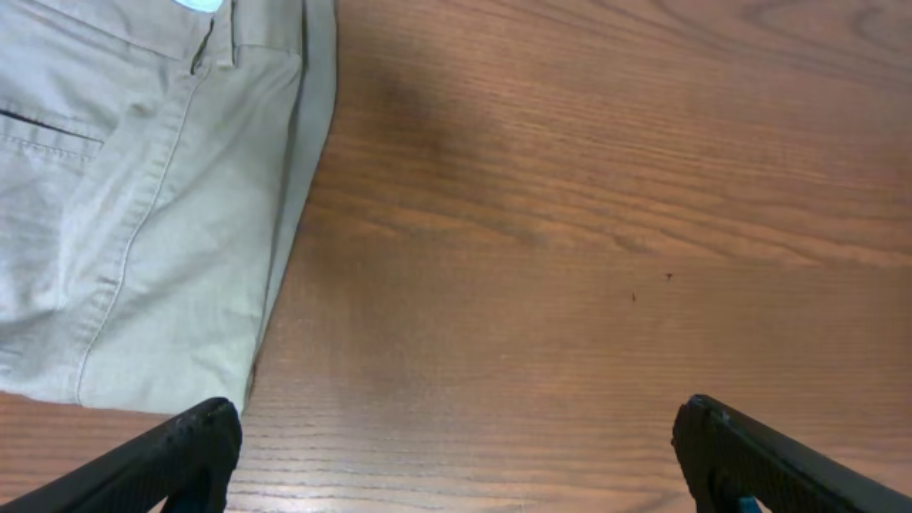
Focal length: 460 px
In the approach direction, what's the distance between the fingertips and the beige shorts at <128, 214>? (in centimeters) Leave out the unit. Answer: 16.3
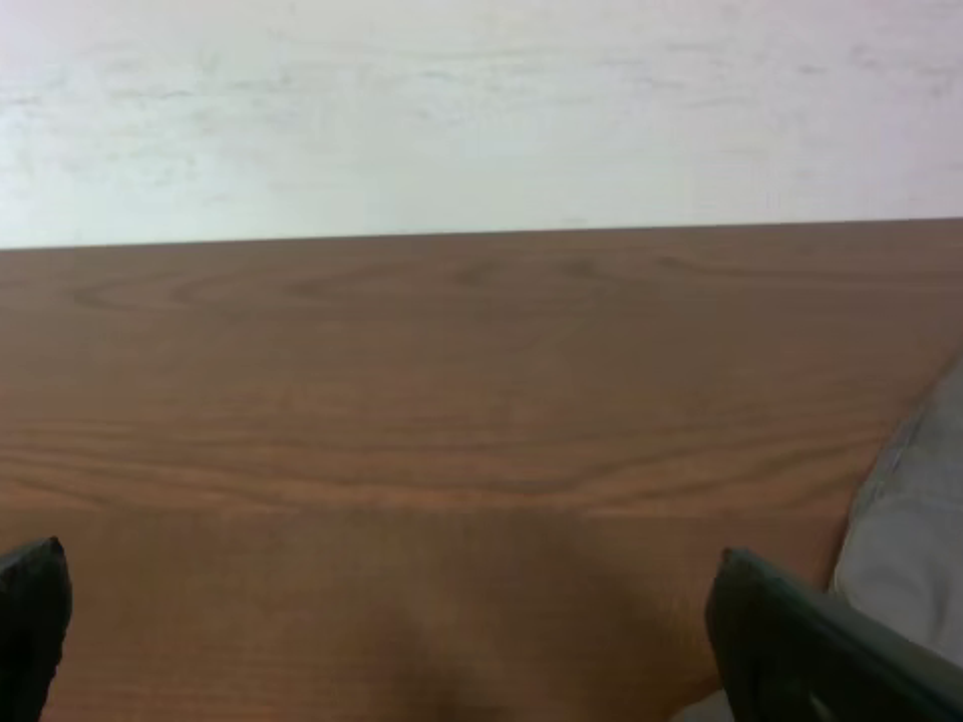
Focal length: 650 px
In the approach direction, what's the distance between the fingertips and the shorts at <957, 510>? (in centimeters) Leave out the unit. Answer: 16.9
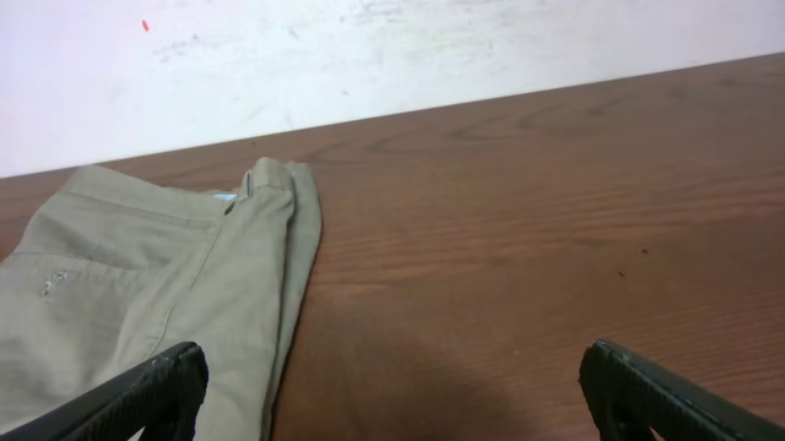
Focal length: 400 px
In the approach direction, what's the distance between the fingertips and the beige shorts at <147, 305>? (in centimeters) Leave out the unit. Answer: 15.5
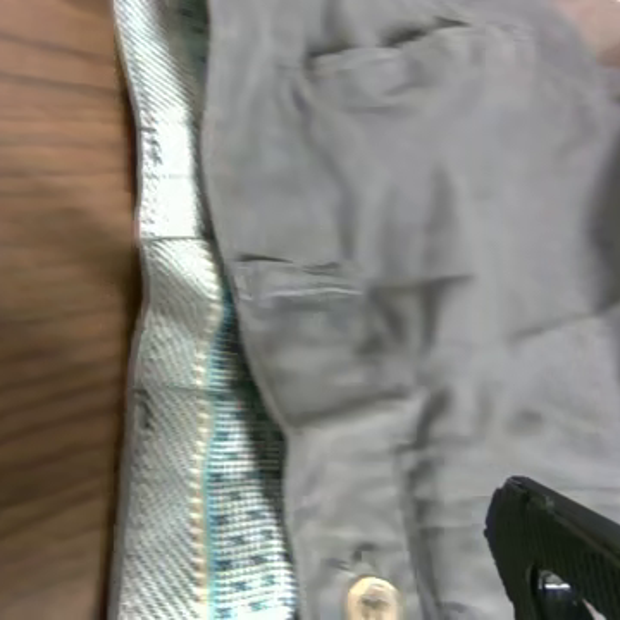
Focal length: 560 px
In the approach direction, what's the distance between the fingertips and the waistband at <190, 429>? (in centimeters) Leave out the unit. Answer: 3.9
